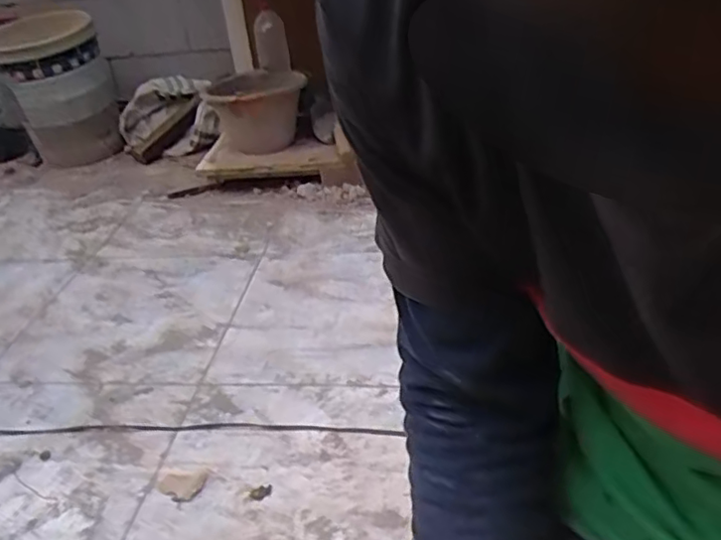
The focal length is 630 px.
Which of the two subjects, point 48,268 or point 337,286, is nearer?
point 337,286

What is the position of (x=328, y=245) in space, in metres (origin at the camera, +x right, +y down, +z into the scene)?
(-0.070, -0.053, 1.370)

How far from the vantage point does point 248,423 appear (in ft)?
3.00

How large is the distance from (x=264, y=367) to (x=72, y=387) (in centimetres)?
30.8

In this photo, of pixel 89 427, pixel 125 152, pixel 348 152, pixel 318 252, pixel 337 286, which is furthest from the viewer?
pixel 125 152

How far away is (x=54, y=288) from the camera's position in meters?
1.31

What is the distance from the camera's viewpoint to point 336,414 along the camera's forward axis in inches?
36.28

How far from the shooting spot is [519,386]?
1.249 ft

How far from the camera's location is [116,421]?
962mm

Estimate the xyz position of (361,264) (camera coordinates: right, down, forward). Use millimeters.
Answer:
(3, -11, 1262)

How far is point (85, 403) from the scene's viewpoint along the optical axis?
98.6cm

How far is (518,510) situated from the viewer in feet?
1.24

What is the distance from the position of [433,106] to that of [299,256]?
1.06 meters

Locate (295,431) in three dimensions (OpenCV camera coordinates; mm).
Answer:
(-92, 228, 891)

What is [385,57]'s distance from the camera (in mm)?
271

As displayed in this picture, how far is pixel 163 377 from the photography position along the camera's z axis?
3.381 ft

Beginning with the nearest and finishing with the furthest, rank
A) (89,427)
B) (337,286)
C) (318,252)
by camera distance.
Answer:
(89,427) < (337,286) < (318,252)

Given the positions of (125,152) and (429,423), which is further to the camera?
(125,152)

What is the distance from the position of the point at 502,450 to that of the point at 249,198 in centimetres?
126.9

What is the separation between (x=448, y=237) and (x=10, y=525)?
77.3 cm

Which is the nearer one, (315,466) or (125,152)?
(315,466)

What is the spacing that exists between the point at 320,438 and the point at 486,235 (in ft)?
2.09

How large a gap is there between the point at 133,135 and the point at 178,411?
1.21m
